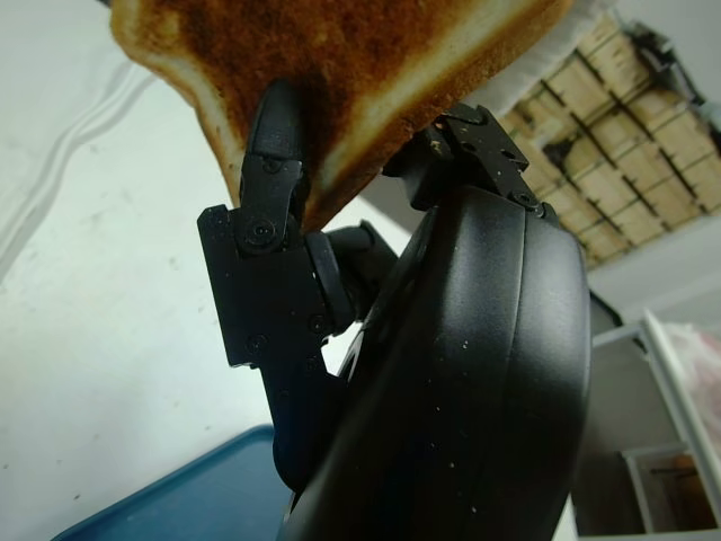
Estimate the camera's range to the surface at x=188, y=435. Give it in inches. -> Roughly 8.6 inches.
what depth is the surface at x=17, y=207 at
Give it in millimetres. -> Around 225 millimetres.
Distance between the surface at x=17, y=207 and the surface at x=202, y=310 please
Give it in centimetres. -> roughly 13.9 centimetres
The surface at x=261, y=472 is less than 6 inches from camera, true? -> no
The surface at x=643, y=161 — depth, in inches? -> I'd say 101.8 inches.
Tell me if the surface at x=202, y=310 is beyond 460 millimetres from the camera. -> no
